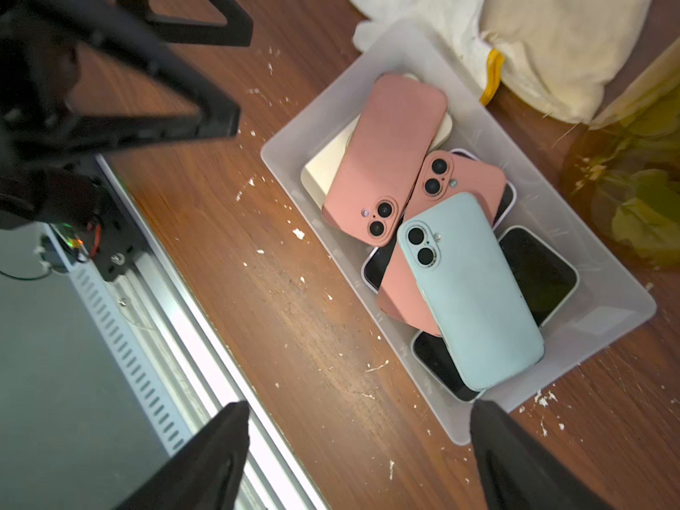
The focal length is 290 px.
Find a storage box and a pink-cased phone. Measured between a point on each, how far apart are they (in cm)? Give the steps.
Storage box: at (611, 303), depth ≈ 24.2 cm
Pink-cased phone: at (404, 109), depth ≈ 27.6 cm
Offset in the image plane ≈ 23.9 cm
Depth offset = 27.6 - 24.2 = 3.4 cm
Distance = sqrt(offset in the image plane^2 + depth offset^2) = sqrt(23.9^2 + 3.4^2) = 24.1 cm
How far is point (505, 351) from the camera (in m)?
0.234
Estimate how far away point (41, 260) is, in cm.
38.0
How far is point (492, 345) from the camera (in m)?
0.236
